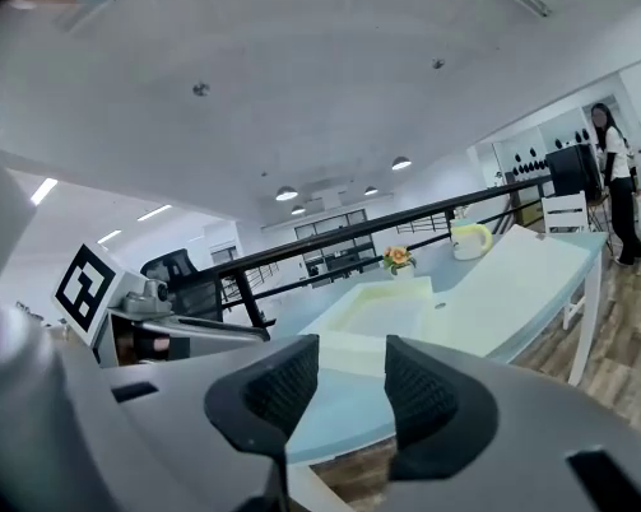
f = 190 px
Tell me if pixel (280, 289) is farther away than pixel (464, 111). No.
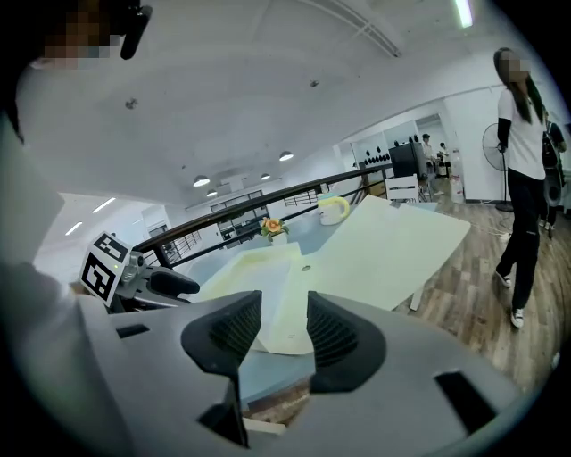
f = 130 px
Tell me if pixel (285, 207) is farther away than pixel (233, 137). Yes.
